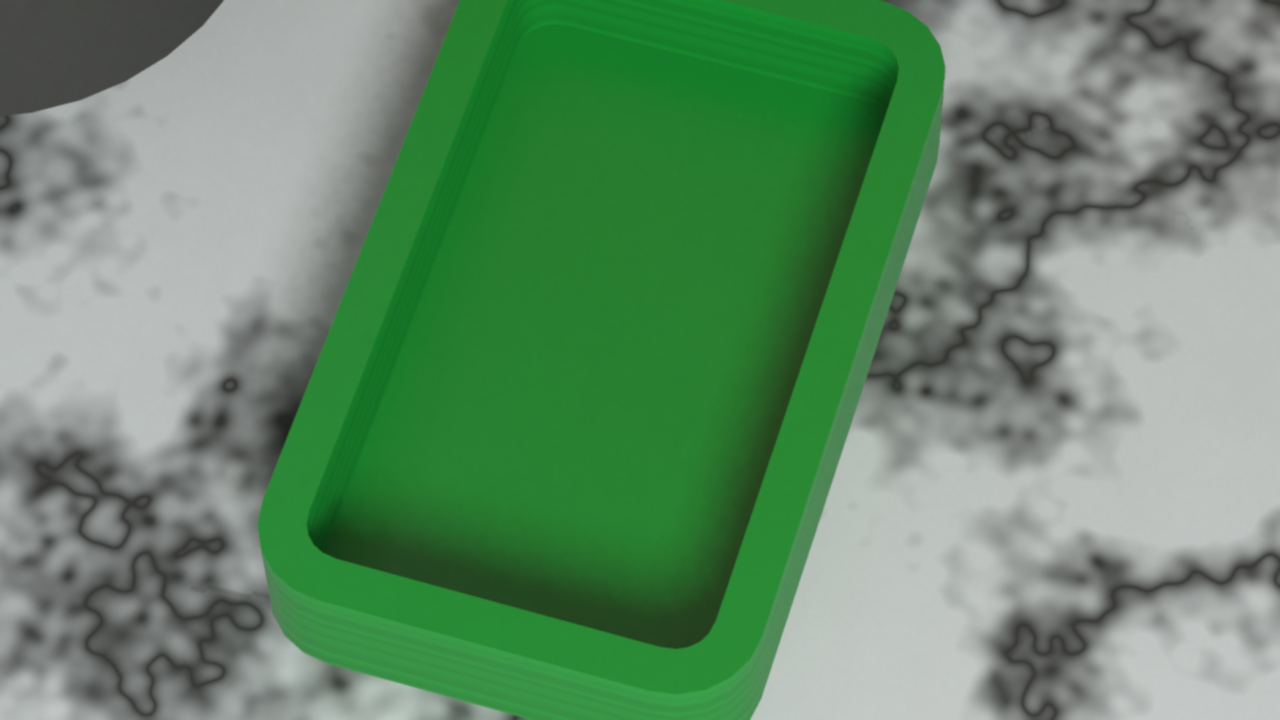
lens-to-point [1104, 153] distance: 0.711 m
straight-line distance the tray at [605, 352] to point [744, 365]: 0.021 m
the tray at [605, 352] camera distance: 0.691 m
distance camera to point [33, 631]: 0.673 m
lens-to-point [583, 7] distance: 0.714 m
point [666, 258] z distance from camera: 0.699 m
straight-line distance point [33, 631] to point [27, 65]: 0.090 m
